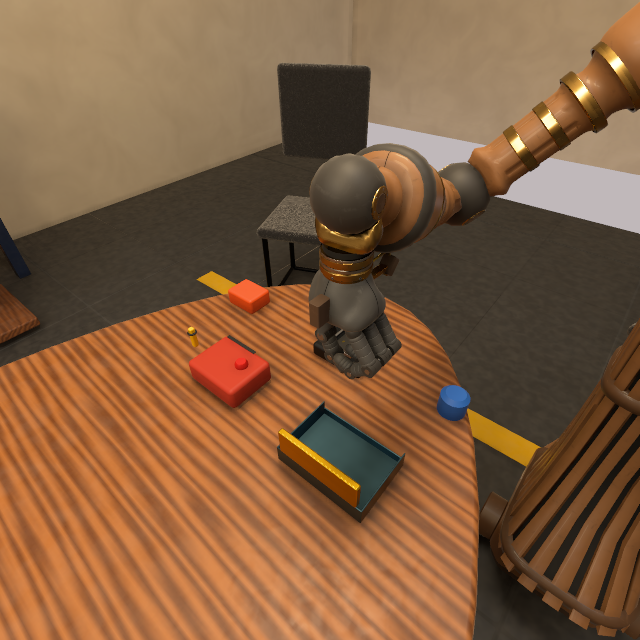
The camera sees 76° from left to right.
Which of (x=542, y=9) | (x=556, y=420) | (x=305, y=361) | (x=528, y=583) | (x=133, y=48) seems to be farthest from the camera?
(x=542, y=9)

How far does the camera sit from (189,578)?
591 mm

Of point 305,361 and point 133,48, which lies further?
point 133,48

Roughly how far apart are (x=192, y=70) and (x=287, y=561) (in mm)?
3960

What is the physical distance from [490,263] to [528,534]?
1.915 m

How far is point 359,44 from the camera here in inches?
189.25

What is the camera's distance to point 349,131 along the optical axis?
6.431ft

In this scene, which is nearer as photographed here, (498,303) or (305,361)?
(305,361)

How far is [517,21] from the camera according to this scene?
12.335 ft

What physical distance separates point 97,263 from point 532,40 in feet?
13.748

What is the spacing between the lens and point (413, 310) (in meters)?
2.296

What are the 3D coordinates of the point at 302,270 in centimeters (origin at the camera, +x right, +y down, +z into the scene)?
(-11.0, -31.0, 257.5)

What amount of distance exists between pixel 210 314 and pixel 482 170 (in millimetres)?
714

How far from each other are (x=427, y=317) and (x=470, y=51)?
133.75 inches

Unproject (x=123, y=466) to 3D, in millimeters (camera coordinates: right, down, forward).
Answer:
(-349, 260, 729)

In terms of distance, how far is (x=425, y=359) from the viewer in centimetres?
92.0

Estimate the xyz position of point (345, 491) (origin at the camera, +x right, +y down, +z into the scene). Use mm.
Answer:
(38, 257, 616)

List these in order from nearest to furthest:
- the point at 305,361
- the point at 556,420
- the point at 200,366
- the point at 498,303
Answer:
the point at 200,366
the point at 305,361
the point at 556,420
the point at 498,303

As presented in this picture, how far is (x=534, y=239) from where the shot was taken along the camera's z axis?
288.4cm

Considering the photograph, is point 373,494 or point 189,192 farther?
point 189,192

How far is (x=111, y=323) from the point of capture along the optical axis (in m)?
2.248

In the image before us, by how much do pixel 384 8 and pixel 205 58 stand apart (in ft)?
7.214

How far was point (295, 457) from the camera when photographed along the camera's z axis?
67.5cm
